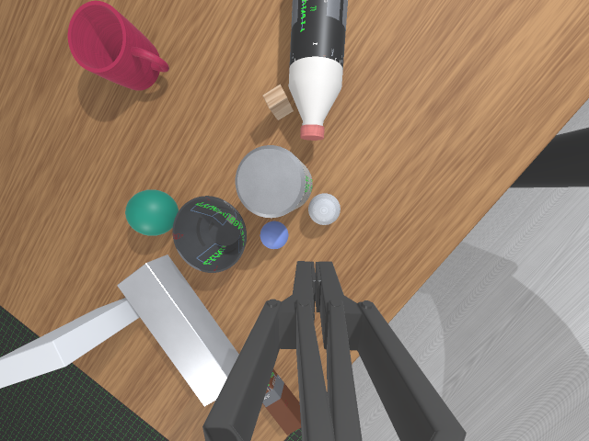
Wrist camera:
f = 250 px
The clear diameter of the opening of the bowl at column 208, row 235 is 9.8 centimetres.
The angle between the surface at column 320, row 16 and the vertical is 82 degrees.
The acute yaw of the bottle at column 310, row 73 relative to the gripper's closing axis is 87 degrees.
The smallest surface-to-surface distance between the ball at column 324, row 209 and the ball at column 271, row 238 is 3.8 centimetres.
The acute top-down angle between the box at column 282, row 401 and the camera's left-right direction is 52 degrees.
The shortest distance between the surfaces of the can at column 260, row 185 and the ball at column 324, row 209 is 0.5 centimetres.
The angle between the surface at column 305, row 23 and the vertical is 67 degrees.
